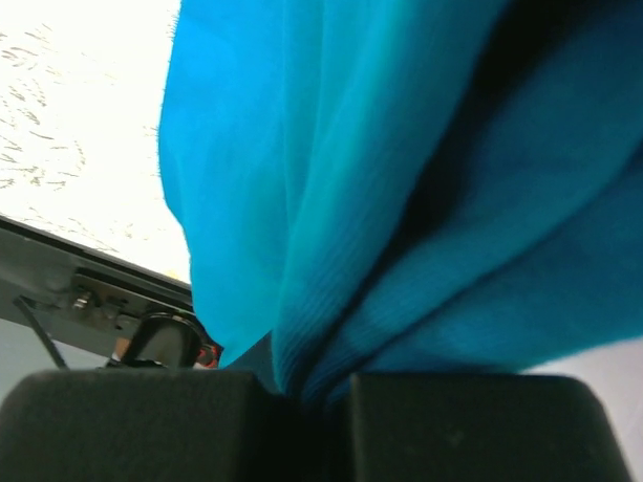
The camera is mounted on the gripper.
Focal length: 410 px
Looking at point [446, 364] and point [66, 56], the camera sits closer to point [446, 364].
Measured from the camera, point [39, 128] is 29.2 cm away.
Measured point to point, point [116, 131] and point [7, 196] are 11.9 cm apart.
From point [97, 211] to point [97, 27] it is 14.0 cm.
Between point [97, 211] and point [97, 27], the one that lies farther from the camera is point [97, 211].
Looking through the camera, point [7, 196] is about 32.6 cm away.
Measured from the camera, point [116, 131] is 29.0 cm away.
